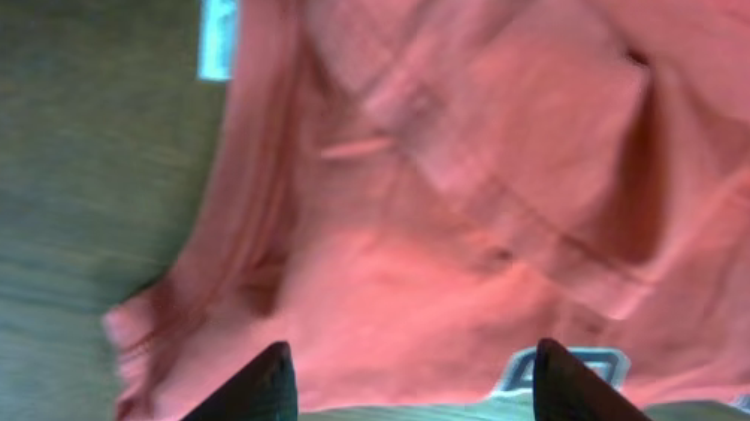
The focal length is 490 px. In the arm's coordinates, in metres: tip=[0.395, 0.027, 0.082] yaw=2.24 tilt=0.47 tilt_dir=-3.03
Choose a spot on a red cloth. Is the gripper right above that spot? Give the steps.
Red cloth: pixel (558, 142)
Going straight down, the gripper lands at: (354, 270)
Offset right in the picture ≈ 0.084 m
Offset up in the picture ≈ 0.048 m
Picture right, in the arm's axes = (cos(yaw), sin(yaw)) = (cos(2.24), sin(2.24)) = (-0.620, 0.784)
Picture up, in the arm's axes = (-sin(yaw), cos(yaw)) = (-0.784, -0.620)
Move = offset right * picture right + offset up * picture up = 0.084 * (-0.620, 0.784) + 0.048 * (-0.784, -0.620) = (-0.090, 0.036) m
New position = tip + move = (0.395, 0.027) + (-0.090, 0.036) = (0.305, 0.063) m
Distance to move = sqrt((-0.090)^2 + 0.036^2) = 0.097 m
Lined up (within 0.02 m)? 0.097 >= 0.02, so no
